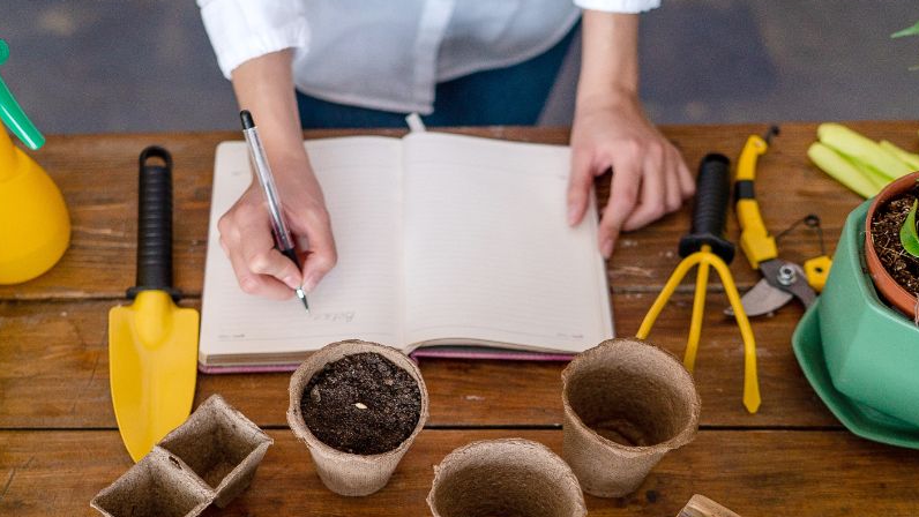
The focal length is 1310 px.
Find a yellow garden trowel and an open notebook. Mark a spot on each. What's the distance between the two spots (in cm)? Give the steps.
Yellow garden trowel: at (151, 324), depth ≈ 93.2 cm
Open notebook: at (421, 255), depth ≈ 96.3 cm
Gap across the image ≈ 20.0 cm
Depth gap = 96.3 − 93.2 = 3.1 cm
Total distance = √(gap across the image² + depth gap²) = √(20.0² + 3.1²) = 20.2 cm
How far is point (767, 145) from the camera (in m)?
1.023
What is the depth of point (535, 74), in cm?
127.1
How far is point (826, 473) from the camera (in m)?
0.882
